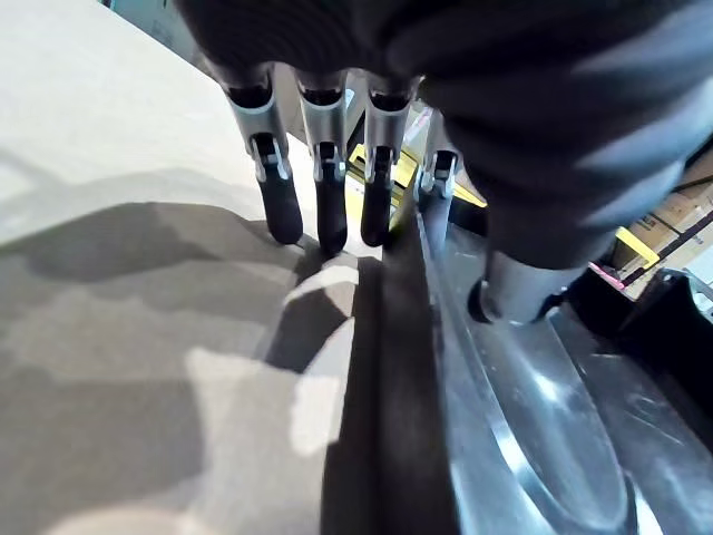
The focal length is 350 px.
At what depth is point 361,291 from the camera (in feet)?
0.467

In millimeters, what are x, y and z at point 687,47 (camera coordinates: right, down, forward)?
(66, -48, 68)

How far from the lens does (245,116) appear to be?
9.8cm

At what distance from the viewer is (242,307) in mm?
114

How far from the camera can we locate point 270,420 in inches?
2.44

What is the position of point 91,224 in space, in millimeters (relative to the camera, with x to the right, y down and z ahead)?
(-84, -18, 106)

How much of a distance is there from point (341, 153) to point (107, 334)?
0.104 meters

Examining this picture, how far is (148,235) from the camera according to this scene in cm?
11.6

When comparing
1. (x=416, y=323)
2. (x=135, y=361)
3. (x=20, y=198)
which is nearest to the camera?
(x=135, y=361)

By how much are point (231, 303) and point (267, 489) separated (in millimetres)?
75

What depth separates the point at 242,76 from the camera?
0.081 metres

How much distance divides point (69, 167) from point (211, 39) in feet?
0.300

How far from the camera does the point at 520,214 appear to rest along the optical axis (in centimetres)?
9.6

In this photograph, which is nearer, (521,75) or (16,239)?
(521,75)

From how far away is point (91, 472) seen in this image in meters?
0.040

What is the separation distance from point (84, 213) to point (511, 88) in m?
0.125

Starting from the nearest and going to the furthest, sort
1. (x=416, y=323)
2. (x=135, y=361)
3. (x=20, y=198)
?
(x=135, y=361)
(x=416, y=323)
(x=20, y=198)

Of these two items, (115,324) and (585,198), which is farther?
(585,198)

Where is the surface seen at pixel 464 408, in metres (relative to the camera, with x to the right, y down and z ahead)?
(0.018, 0.022, 0.061)

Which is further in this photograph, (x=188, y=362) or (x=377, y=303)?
(x=377, y=303)

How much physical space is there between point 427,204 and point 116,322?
15.6 centimetres

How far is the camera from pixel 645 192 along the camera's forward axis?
8.7 cm

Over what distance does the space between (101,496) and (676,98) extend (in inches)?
4.62
